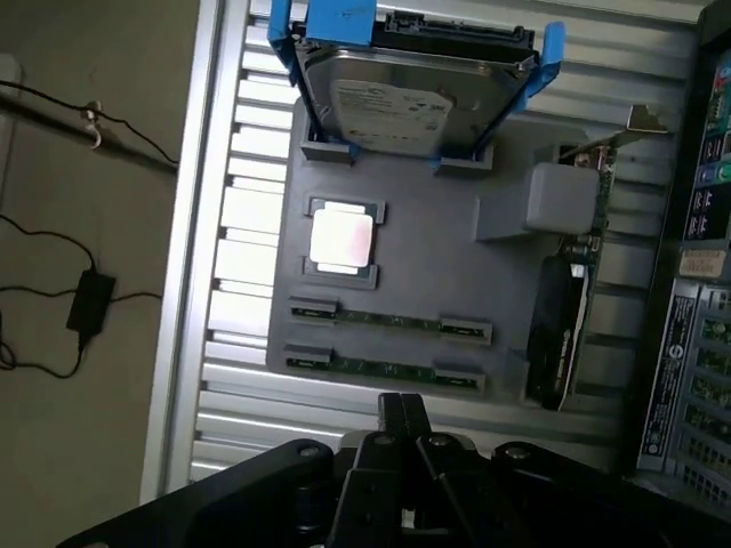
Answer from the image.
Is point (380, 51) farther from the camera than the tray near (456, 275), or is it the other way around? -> Looks like the tray near (456, 275).
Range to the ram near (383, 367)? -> It's roughly 33.3 centimeters from the lens.
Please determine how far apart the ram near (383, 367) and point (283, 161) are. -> Looks like 17.1 centimeters.
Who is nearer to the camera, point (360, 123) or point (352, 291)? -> point (360, 123)
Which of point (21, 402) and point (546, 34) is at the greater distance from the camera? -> Point (21, 402) is the more distant one.
